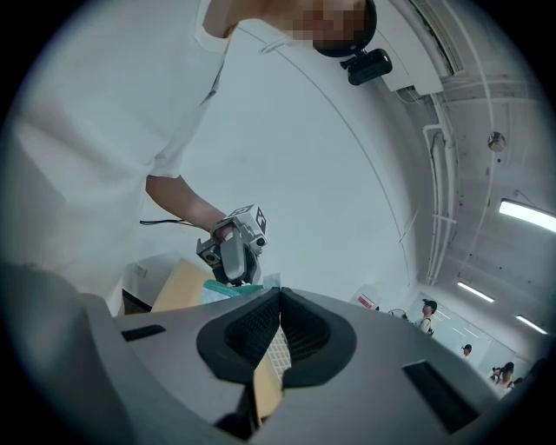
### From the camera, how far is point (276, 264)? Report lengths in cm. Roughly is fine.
92

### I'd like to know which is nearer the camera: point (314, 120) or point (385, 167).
point (314, 120)

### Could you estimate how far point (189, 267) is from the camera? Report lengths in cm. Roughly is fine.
55

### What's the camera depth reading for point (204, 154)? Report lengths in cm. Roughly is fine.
61

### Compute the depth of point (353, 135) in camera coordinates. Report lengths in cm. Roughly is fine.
87

